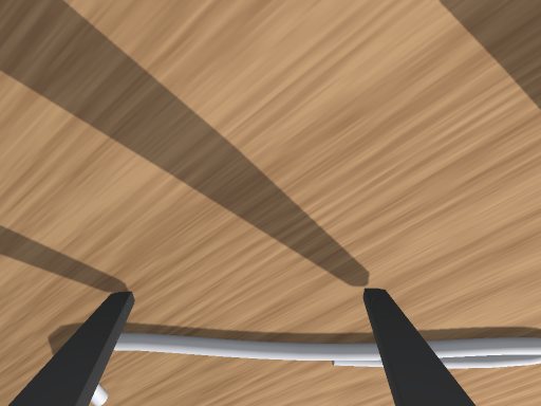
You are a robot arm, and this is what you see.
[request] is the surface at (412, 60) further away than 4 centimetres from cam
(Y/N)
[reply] Y
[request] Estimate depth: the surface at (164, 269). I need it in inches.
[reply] 4.2 inches
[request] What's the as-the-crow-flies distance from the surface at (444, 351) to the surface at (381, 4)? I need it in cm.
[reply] 11.8 centimetres
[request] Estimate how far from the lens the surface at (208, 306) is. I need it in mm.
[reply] 116 millimetres
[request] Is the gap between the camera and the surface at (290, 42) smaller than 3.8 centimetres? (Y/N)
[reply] N
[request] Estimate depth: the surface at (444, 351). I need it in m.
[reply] 0.121 metres
